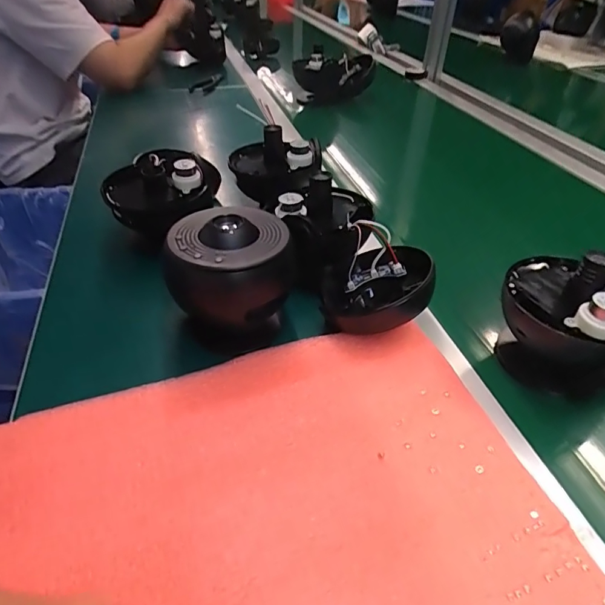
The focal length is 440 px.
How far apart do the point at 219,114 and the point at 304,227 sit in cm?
55.5

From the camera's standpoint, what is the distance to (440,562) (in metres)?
0.265

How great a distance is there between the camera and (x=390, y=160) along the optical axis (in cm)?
128.9

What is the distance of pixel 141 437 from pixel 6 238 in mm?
943

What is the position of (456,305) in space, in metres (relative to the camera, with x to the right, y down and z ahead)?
(0.598, 0.011, 1.696)

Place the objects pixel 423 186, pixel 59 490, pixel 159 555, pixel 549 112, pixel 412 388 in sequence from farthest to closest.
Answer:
pixel 549 112
pixel 423 186
pixel 412 388
pixel 59 490
pixel 159 555

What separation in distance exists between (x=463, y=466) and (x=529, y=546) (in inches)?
2.33

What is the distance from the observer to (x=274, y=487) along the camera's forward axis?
300 mm

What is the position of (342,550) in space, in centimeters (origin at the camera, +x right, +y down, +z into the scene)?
(2.5, 15.3, 26.9)

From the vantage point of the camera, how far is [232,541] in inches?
10.84

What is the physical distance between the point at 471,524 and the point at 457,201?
1.320 m

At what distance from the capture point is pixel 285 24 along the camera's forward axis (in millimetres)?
1553

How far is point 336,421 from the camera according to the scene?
0.339 m

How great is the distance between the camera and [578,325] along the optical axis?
13.07 inches

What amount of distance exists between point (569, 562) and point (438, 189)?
1.293 m

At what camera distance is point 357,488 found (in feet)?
0.976

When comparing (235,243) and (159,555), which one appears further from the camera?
(235,243)

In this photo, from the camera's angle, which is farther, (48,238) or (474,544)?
(48,238)

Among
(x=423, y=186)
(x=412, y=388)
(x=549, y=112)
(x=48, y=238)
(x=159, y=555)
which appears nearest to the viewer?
(x=159, y=555)

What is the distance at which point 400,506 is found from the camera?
0.290 metres

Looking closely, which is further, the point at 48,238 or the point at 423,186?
the point at 423,186

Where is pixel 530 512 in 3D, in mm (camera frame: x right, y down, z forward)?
(149, 138, 286)

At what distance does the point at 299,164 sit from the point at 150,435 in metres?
0.361
